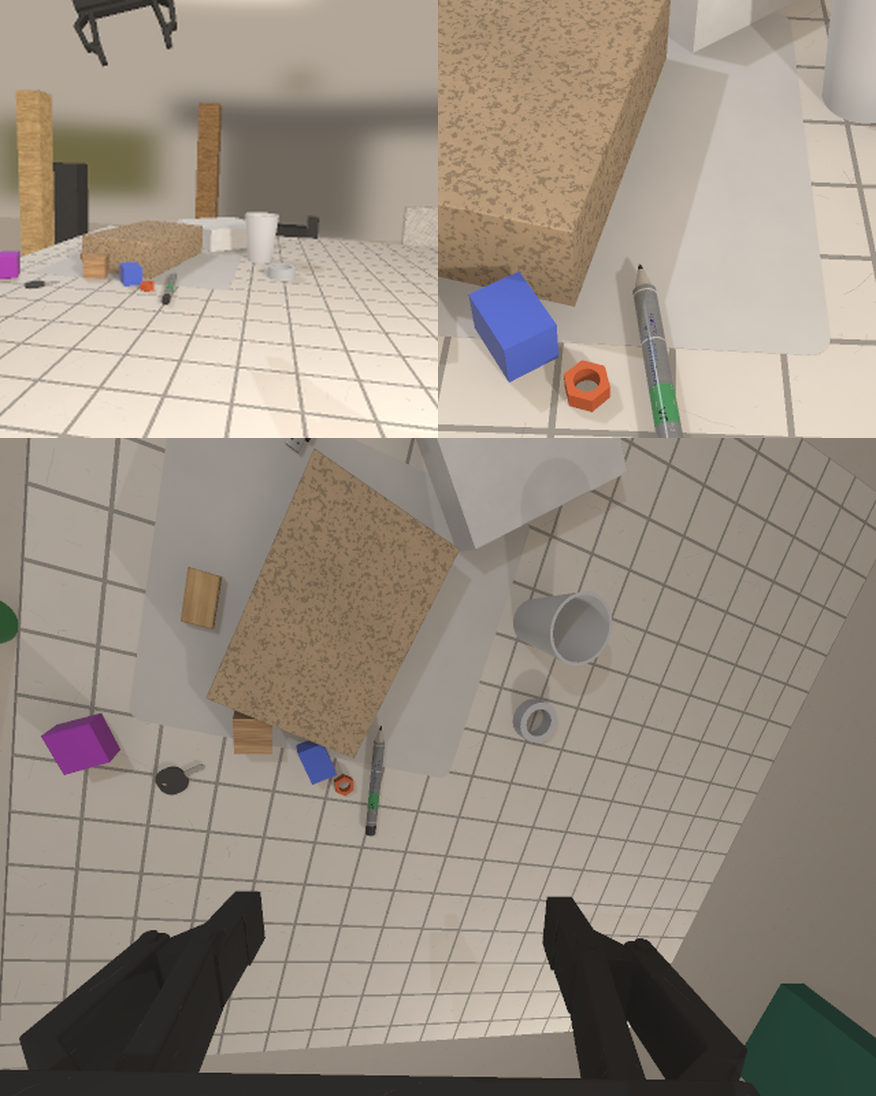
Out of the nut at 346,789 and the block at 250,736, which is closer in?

The block

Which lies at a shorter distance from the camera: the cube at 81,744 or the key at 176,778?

The cube

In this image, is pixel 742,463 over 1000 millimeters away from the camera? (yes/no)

No

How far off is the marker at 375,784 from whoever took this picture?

Approximately 518 millimeters

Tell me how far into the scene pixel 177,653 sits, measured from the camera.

Approximately 425 millimeters

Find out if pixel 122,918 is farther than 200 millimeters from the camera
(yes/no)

Yes

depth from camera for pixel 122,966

Approximately 124 millimeters

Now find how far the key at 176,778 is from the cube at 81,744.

Approximately 83 millimeters

